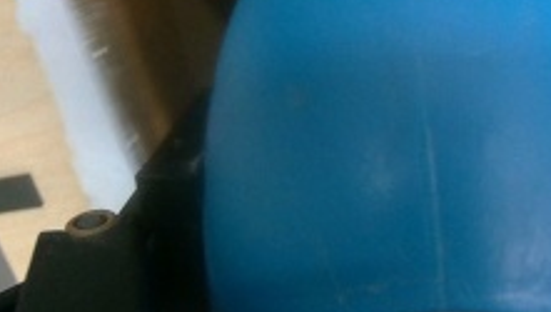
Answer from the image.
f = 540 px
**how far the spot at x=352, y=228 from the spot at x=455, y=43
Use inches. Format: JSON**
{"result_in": 1.0}

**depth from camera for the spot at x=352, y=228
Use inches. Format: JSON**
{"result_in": 2.5}

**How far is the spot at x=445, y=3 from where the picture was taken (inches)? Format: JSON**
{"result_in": 2.6}

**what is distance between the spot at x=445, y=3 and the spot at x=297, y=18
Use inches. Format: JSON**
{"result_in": 0.8}

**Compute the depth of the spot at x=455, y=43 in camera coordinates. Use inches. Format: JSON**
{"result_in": 2.6}

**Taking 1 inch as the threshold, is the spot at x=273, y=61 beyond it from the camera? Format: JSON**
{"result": true}

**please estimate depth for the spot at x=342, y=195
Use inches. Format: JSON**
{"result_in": 2.6}

